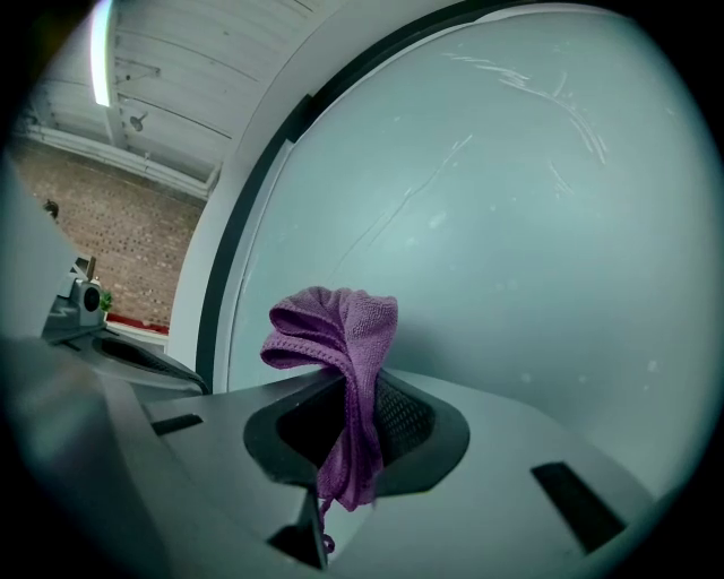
What's the range from the camera to the spot at (516, 242)?
About 7.8 centimetres.
please estimate depth for the cloth seen at (338, 339)
About 10.0 centimetres.
Distance of the spot at (303, 218) from the lens?
About 28.2 centimetres.
Can you measure the cloth seen at (338, 339) to the spot at (422, 312)?
About 5.6 centimetres.
Of the spot at (283, 226) and the spot at (334, 215), which has the smaller depth?
The spot at (334, 215).
Distance between the spot at (274, 175) and the spot at (451, 152) please
About 79.4 centimetres.
Does the spot at (451, 152) appear closer to the camera than the spot at (274, 175) in this picture? Answer yes or no.
Yes.
the camera and the spot at (422, 312) more than 6 centimetres apart? Answer yes or no.
Yes.
